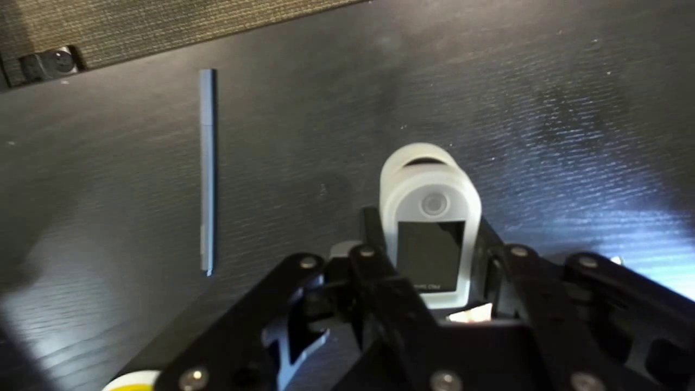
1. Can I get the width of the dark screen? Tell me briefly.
I'd say 2.3 centimeters.
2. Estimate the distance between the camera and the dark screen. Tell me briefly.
14.7 centimeters or so.
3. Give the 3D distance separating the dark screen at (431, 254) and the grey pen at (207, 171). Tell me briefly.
I get 20.3 centimeters.
